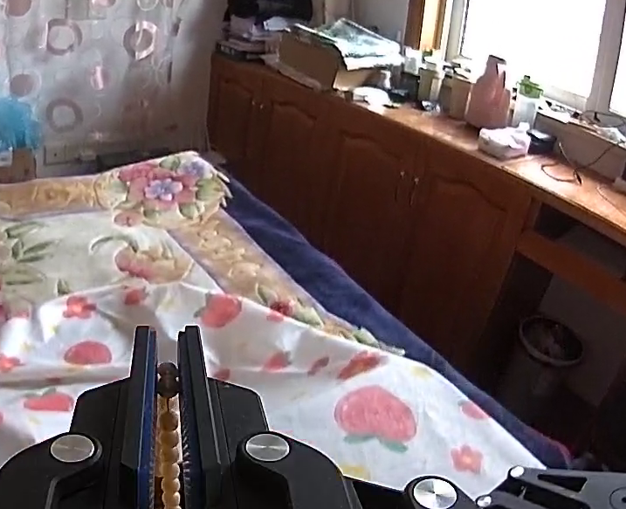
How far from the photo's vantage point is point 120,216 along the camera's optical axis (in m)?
1.252

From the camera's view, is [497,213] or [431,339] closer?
[497,213]

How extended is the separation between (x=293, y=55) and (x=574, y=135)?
1029 millimetres

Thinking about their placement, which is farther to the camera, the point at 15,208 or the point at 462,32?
the point at 462,32

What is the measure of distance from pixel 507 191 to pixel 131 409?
1.404 metres

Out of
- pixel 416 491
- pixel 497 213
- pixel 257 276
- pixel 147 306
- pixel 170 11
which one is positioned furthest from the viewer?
pixel 170 11

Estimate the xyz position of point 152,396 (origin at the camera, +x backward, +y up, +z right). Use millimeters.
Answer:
(-93, -27, -28)

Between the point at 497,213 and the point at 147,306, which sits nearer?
the point at 147,306

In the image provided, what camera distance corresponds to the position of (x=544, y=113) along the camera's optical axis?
62.31 inches

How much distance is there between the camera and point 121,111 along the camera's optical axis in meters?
2.008

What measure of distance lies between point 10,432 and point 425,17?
1912 millimetres

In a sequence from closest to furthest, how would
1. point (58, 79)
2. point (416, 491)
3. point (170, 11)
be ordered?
point (416, 491) → point (58, 79) → point (170, 11)

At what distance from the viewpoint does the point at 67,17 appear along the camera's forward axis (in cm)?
170.4

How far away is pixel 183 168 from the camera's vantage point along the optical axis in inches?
56.71

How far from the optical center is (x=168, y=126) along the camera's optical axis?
7.232 ft

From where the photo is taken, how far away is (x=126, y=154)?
2.050 meters

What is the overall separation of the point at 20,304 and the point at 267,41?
5.062ft

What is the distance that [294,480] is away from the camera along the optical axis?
0.246ft

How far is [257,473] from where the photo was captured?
7.7 cm

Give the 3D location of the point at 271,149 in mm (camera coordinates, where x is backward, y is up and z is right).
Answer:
(-2061, 405, -154)

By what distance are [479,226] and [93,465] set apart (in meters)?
1.468

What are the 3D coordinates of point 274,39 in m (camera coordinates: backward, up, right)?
(-2.022, 0.848, -0.126)

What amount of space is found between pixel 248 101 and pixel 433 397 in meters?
1.792
